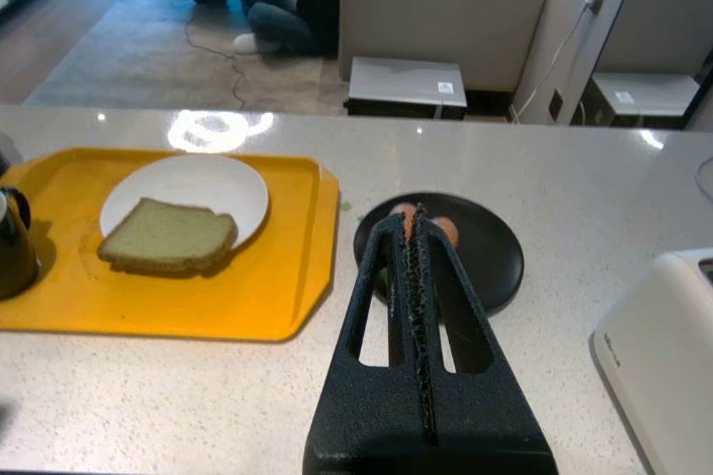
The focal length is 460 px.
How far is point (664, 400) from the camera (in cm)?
38.1
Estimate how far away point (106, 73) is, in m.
2.37
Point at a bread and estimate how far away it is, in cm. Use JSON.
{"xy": [170, 237], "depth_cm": 53.4}
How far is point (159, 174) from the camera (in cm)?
62.9
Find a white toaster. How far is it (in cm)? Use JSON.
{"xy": [704, 340], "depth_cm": 34.1}
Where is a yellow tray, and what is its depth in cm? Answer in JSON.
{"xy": [249, 303], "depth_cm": 51.8}
